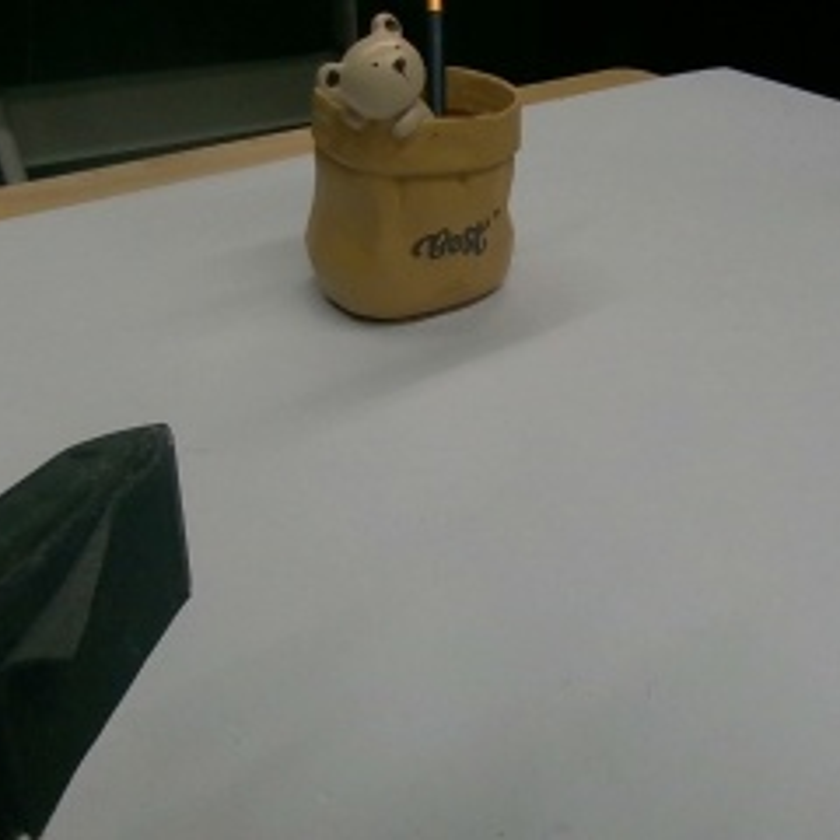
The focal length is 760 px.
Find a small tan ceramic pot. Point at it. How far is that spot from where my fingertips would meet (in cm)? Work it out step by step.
Where the fingertips would meet: pixel (527, 471), depth: about 11.4 cm
Small tan ceramic pot: pixel (407, 218), depth: about 27.3 cm
Ahead = object depth - fingertip depth = 27.3 - 11.4 = 15.9 cm
Right of the fingertips: about -3.0 cm
Down from the fingertips: about -8.0 cm
Total distance = sqrt(ahead^2 + right^2 + down^2) = sqrt(15.9^2 + (-3.0)^2 + (-8.0)^2) = 18.1 cm
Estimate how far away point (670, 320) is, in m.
0.312
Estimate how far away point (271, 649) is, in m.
0.183
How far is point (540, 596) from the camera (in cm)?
20.0
